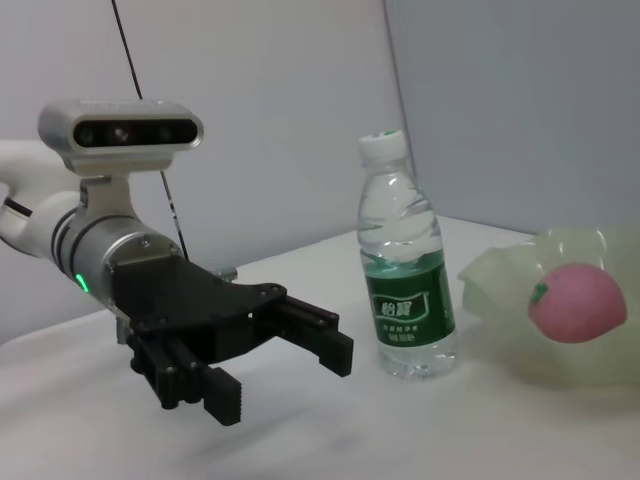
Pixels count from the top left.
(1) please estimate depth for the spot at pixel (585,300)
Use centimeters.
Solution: 40.6
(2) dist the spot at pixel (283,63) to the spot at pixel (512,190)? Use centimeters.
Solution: 35.2
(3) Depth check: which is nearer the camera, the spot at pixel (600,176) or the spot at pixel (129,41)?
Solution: spot at pixel (600,176)
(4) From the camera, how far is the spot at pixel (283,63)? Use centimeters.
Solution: 83.2
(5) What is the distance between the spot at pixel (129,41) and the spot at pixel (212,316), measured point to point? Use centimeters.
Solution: 58.8
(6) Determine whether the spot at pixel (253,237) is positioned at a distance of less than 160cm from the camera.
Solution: Yes
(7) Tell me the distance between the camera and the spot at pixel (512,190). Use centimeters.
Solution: 71.9
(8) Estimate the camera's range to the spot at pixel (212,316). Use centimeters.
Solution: 30.1
